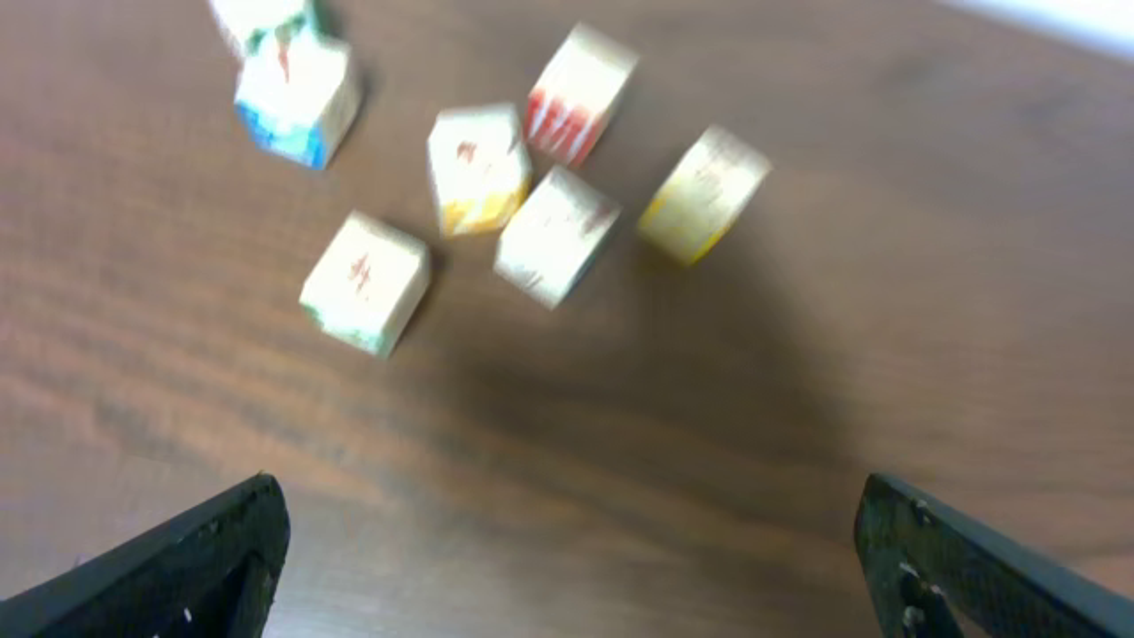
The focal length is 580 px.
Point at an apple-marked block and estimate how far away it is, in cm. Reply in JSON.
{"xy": [557, 231], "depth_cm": 20.7}
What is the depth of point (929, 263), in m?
0.270
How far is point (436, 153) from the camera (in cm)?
21.1
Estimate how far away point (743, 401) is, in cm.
23.0
